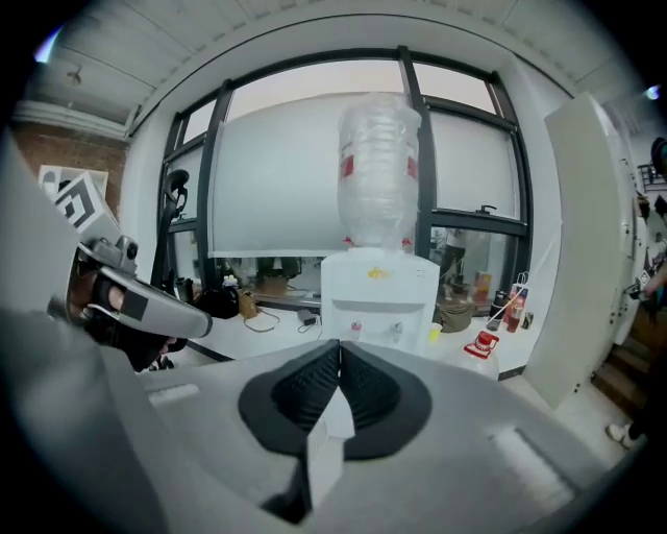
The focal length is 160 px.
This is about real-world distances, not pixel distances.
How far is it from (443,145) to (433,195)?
0.410m

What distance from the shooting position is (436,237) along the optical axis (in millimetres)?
983

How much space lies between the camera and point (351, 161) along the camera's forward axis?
0.394m

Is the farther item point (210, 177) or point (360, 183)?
point (210, 177)

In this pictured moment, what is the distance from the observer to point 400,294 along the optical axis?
374 millimetres

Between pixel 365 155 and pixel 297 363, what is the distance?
1.534 feet

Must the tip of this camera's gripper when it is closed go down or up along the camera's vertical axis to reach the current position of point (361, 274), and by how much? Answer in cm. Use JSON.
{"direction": "up", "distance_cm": 3.1}

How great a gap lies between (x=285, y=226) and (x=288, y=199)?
19.3cm

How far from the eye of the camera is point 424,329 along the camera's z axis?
38.5 centimetres

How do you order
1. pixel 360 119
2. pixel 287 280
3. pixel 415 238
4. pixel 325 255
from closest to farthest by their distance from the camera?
pixel 360 119 < pixel 415 238 < pixel 325 255 < pixel 287 280

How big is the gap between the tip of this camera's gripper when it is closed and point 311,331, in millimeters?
841

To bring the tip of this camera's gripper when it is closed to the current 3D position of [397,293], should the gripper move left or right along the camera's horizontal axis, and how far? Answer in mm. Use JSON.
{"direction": "right", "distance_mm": 158}

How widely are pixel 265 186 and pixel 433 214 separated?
1.169 metres

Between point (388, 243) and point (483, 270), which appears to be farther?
point (483, 270)

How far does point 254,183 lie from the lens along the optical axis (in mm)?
1047

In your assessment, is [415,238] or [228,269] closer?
[415,238]

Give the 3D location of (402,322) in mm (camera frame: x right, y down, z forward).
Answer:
(191, 165, 421)

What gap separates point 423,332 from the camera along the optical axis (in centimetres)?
38.7

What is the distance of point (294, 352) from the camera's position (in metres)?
0.087

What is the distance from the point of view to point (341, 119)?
412 millimetres

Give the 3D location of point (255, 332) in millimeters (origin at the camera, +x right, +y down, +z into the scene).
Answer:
(-491, 403, 853)

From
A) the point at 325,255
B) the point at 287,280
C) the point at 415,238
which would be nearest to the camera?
the point at 415,238

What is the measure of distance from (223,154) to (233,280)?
1.123 meters

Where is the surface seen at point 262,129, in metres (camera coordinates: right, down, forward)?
(-0.602, -1.097, 0.965)

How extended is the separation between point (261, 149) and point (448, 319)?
5.747ft

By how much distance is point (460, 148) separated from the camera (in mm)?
776

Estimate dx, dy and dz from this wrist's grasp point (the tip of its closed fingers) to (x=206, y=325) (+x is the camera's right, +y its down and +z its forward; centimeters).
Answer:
(-11.4, 0.3, 1.1)
